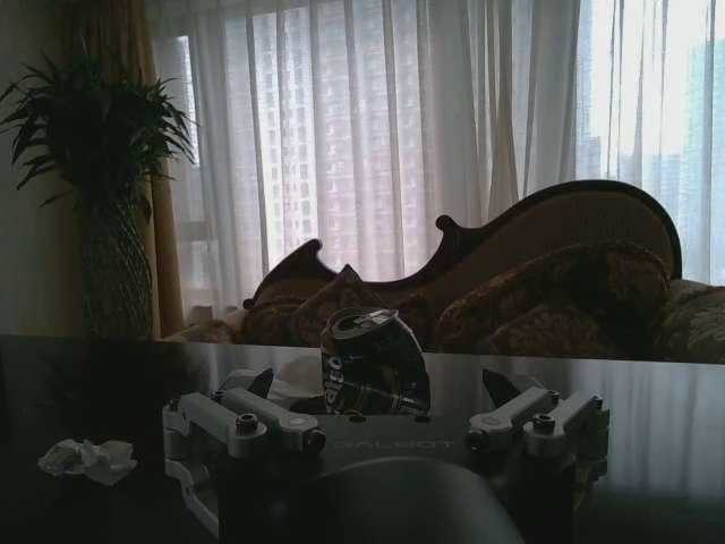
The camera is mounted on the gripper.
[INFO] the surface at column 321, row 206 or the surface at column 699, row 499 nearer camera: the surface at column 699, row 499
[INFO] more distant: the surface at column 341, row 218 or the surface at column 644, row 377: the surface at column 341, row 218
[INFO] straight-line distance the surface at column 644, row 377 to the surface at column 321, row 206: 7 ft
